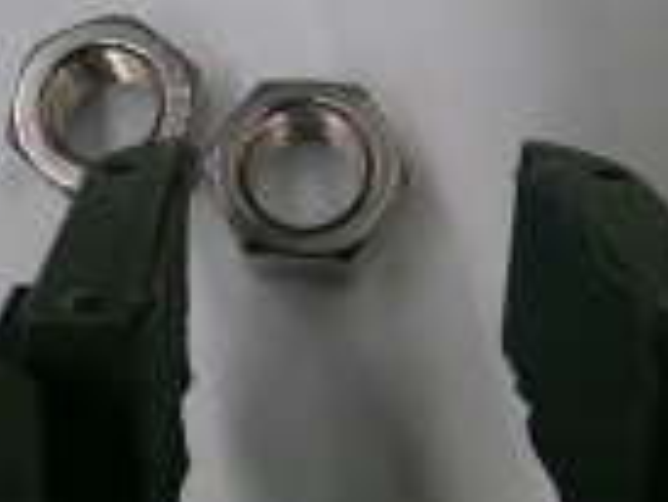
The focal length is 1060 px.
Depth reading at point <207, 406>?

Roughly 12.5 centimeters.

Depth reading at point <36, 212>?

Roughly 13.0 centimeters.

Depth reading at point <514, 275>?

Roughly 9.8 centimeters.

Depth reading at point <148, 392>?

Roughly 7.4 centimeters.

Depth reading at point <480, 363>?

Roughly 12.7 centimeters.

